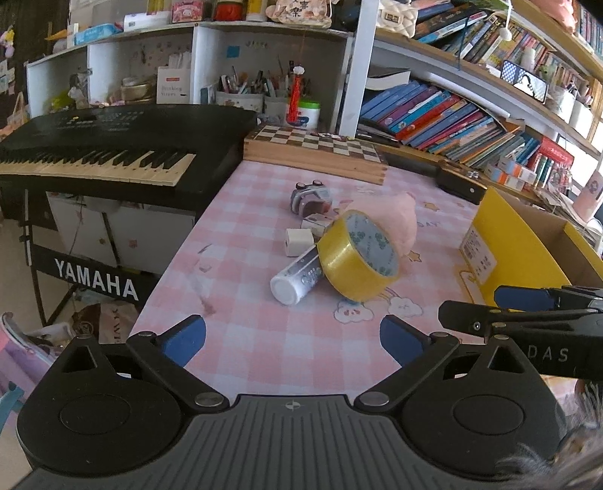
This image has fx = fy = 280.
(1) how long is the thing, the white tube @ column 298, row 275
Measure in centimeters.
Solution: 6 centimeters
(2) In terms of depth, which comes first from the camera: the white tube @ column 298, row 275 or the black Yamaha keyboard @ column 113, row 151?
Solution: the white tube
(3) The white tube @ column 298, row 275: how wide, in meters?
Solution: 0.03 meters
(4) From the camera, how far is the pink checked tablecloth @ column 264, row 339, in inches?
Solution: 9 inches
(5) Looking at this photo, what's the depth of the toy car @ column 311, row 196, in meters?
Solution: 0.38 meters
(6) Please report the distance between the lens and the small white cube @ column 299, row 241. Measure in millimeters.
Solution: 317 millimeters
